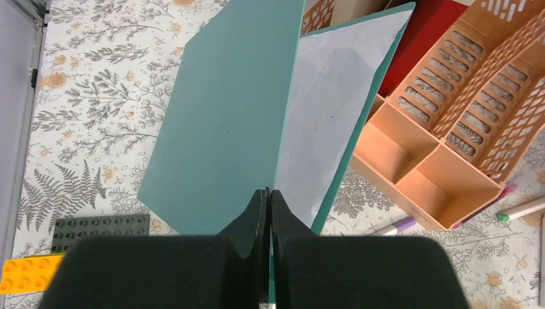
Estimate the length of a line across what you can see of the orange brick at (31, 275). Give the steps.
Actual span ≈ 3.3 cm
Edges: (30, 256), (33, 292)
Span in pixels = √((33 - 30)² + (292 - 256)²) = 36 px
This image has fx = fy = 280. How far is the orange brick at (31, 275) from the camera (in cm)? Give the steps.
Depth = focal length · actual span / span in pixels = 280 · 3.3 / 36 = 25.7 cm
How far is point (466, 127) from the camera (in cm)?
42.1
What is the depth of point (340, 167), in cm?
17.2
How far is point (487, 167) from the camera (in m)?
0.37
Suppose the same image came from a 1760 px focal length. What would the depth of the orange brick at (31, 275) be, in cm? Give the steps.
Depth = focal length · actual span / span in pixels = 1760 · 3.3 / 36 = 161.3 cm
